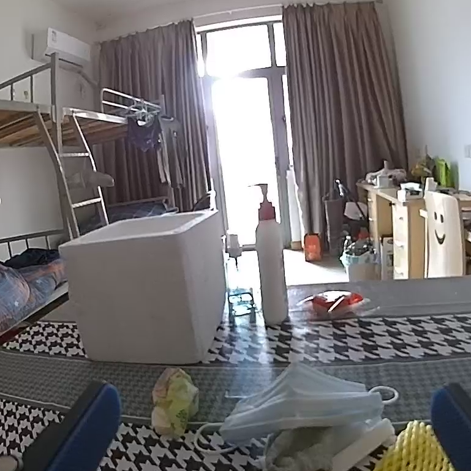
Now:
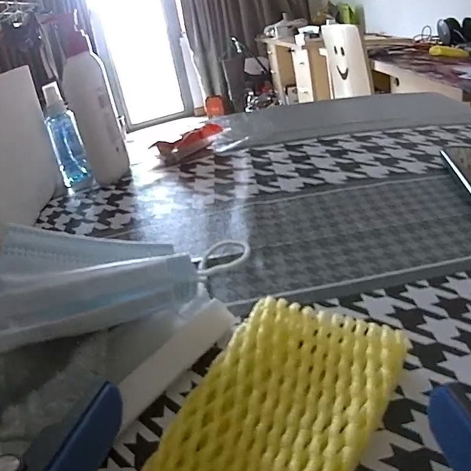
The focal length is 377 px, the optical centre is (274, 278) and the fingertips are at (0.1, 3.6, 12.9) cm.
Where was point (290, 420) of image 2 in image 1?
out of view
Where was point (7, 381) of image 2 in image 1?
[285, 444]
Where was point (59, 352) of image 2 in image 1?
[307, 433]
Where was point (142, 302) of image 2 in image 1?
[357, 415]
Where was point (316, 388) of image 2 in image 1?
[439, 465]
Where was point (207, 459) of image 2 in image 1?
out of view
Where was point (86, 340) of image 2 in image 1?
[326, 430]
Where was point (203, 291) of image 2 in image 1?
[380, 414]
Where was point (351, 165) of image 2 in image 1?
[454, 342]
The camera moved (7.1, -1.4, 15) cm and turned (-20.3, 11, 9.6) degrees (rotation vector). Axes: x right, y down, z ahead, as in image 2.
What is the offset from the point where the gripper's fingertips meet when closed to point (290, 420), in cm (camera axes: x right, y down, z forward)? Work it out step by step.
Same point in image 1: out of view, so can't triangulate
Estimated depth ≈ 12.3 cm
Right of the camera ≈ 0.5 cm
Down from the camera ≈ 4.9 cm
Offset = (right, down, depth) − fingertips = (0.5, 4.9, 12.3) − (0.1, 3.6, 12.9) = (0.4, 1.3, -0.6) cm
Would closing now pinch that exact spot? maybe
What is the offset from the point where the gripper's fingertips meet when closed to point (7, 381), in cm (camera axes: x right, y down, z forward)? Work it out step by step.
Same point in image 1: (285, 444)
Lens distortion: too large to triangulate
Estimated depth ≈ 11.1 cm
Right of the camera ≈ -10.0 cm
Down from the camera ≈ 3.9 cm
Offset = (right, down, depth) − fingertips = (-10.0, 3.9, 11.1) − (0.1, 3.6, 12.9) = (-10.1, 0.3, -1.8) cm
Would closing now pinch that exact spot? no
